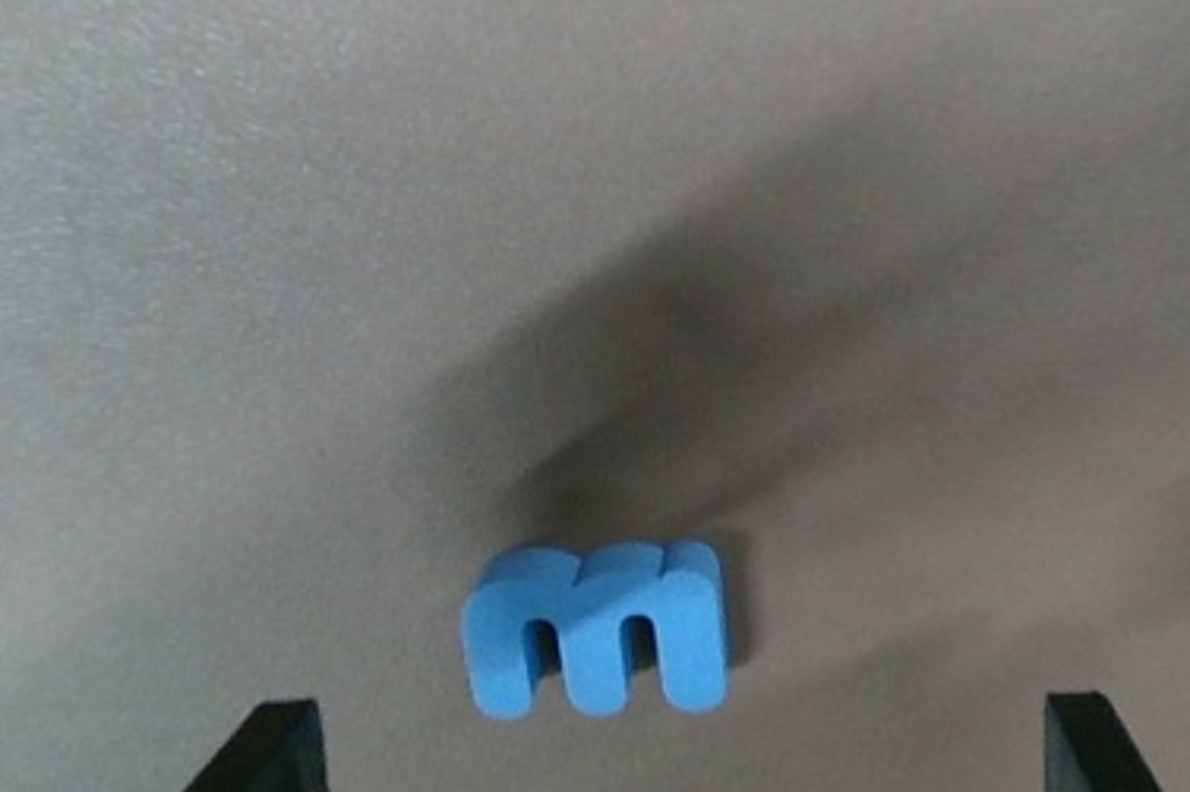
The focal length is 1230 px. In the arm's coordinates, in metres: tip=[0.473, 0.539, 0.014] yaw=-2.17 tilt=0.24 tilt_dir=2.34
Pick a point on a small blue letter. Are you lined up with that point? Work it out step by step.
Small blue letter: pixel (588, 597)
Where the gripper would land: (692, 682)
Error right in the image ≈ -0.015 m
Error up in the image ≈ 0.013 m
Image right, in the arm's axes = (cos(yaw), sin(yaw)) = (cos(-2.17), sin(-2.17)) = (-0.564, -0.826)
Image up, in the arm's axes = (-sin(yaw), cos(yaw)) = (0.826, -0.564)
Move = error right × image right + error up × image up = -0.015 × (-0.564, -0.826) + 0.013 × (0.826, -0.564) = (0.019, 0.005) m
Target = tip + move = (0.473, 0.539) + (0.019, 0.005) = (0.492, 0.544) m
Length of the move = √(0.019² + 0.005²) = 0.01965 m
Lined up (within 0.02 m)? 0.01965 < 0.02, so yes
